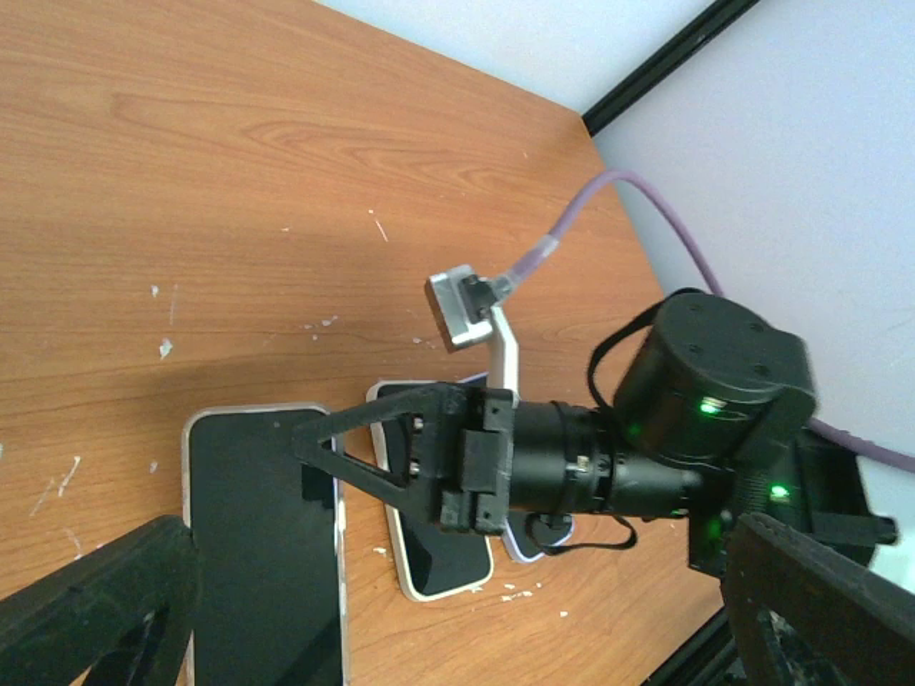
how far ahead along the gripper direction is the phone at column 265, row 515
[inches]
6.5 inches

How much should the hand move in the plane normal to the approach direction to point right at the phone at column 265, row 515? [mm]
106 millimeters left, 141 millimeters down

